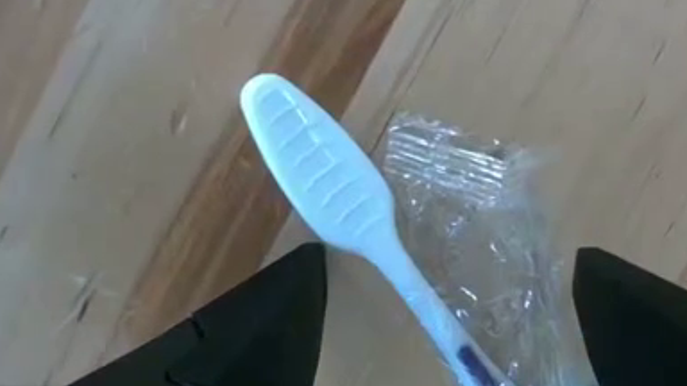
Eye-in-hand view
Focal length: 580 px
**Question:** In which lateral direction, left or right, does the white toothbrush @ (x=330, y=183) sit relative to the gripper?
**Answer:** The white toothbrush @ (x=330, y=183)? left.

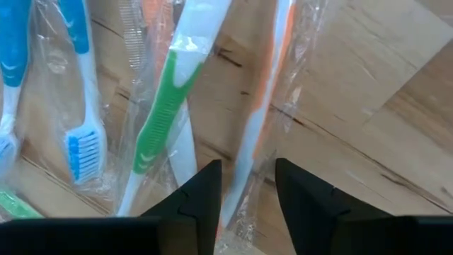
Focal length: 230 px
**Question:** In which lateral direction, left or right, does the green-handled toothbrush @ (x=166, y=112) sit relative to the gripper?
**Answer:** The green-handled toothbrush @ (x=166, y=112)? left.

